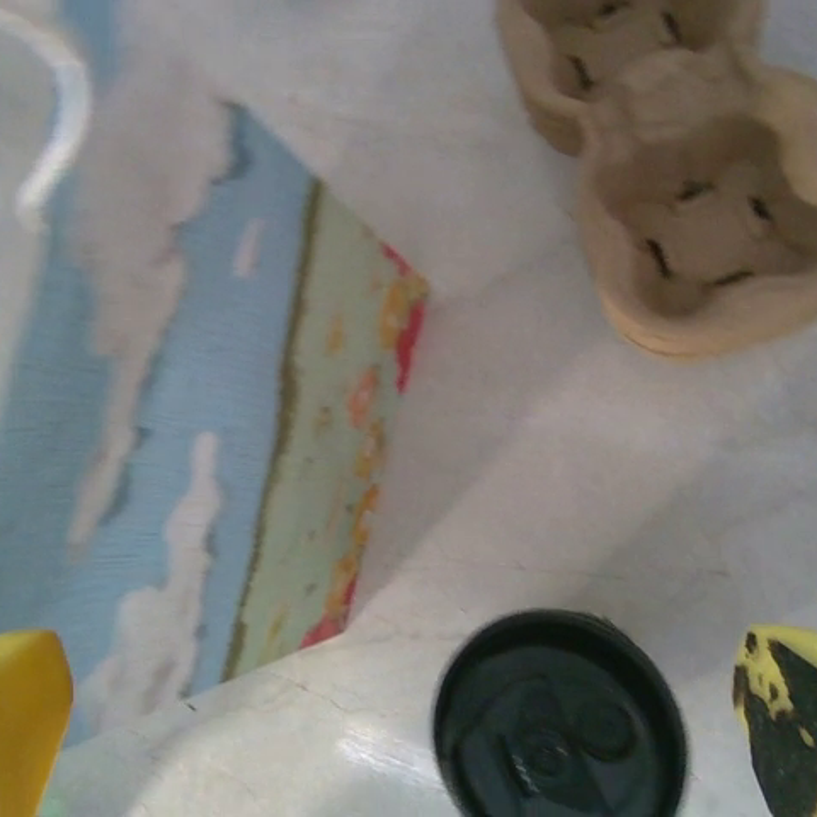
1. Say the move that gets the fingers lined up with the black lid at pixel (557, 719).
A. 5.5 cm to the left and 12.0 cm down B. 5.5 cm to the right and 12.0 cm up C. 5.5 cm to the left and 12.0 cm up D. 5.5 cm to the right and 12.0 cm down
D
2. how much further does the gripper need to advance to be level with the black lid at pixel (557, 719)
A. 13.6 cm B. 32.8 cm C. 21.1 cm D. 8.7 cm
D
